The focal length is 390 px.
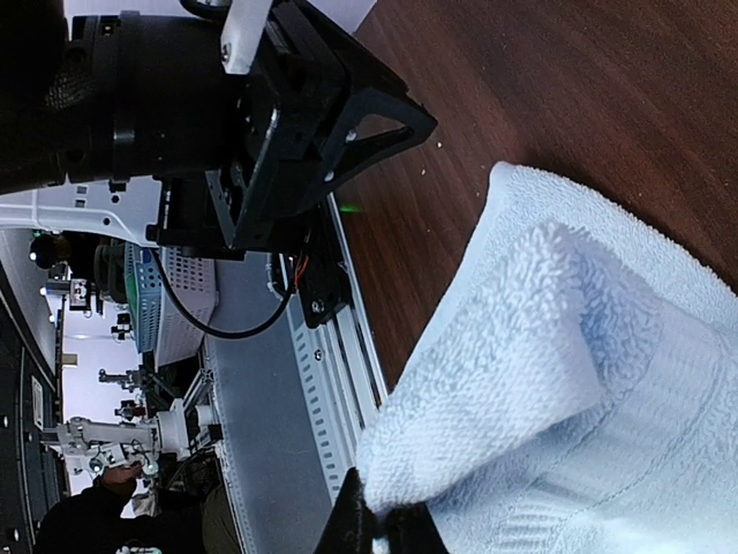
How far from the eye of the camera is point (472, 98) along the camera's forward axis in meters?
0.227

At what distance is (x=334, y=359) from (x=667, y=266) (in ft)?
0.893

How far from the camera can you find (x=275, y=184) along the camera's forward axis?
0.113 m

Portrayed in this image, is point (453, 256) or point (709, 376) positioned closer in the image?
point (709, 376)

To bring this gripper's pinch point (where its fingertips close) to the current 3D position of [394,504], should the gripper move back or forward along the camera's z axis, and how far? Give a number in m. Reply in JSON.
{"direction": "back", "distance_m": 0.020}

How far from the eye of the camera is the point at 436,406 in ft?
0.239

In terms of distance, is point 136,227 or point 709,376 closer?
point 709,376

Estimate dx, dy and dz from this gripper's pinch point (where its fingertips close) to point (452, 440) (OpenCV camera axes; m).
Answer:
(0.014, -0.022, -0.020)

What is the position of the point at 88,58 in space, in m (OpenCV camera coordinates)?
(-0.079, -0.059, 0.076)

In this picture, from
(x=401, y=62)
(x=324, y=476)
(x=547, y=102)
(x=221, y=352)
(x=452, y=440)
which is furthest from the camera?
(x=221, y=352)

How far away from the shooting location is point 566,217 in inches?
6.68

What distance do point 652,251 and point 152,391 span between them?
2.864 metres

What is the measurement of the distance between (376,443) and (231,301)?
567 millimetres

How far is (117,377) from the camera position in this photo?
2232 millimetres

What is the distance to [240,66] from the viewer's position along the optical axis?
0.097 meters

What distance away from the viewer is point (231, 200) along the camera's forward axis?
12.6 centimetres

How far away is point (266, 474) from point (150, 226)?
36.9 cm

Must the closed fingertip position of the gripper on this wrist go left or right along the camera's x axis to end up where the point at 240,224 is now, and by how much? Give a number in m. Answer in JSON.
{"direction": "left", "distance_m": 0.045}

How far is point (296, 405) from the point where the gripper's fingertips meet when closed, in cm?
32.5

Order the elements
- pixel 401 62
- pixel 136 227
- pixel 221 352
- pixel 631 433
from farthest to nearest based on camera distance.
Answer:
pixel 221 352 > pixel 401 62 > pixel 136 227 > pixel 631 433

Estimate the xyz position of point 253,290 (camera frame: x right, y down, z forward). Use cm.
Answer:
(-16.4, 2.1, 51.1)

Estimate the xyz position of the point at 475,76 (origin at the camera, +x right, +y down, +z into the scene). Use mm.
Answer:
(65, -127, 224)

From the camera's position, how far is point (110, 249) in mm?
1703

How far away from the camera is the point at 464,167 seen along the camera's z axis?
0.761 ft

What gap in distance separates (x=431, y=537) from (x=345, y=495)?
0.023 metres

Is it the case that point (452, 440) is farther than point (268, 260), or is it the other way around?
point (268, 260)

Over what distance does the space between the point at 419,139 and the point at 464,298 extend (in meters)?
0.093
